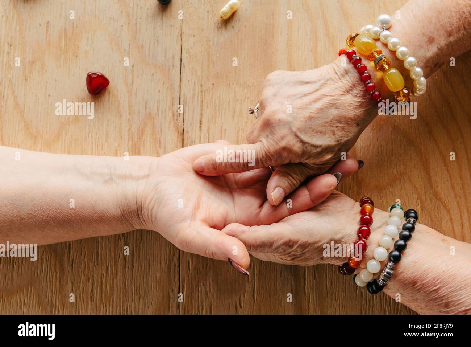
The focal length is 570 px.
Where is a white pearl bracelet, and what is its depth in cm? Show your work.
Position in the image: (398, 50)
Edges: (376, 19), (425, 89)
Size in the image = √((425 - 376)² + (89 - 19)²) = 85 px
Actual size ≈ 6.6 cm
Depth = focal length · actual size / size in the image = 570 · 6.6 / 85 = 44.3 cm
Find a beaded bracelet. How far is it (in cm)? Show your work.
Position in the image: (395, 253)
Edges: (374, 293), (416, 211)
Size in the image = √((416 - 374)² + (293 - 211)²) = 92 px
Actual size ≈ 7.0 cm
Depth = focal length · actual size / size in the image = 570 · 7.0 / 92 = 43.4 cm
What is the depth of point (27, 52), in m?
0.498
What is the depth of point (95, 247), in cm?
48.5
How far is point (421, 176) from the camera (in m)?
0.484
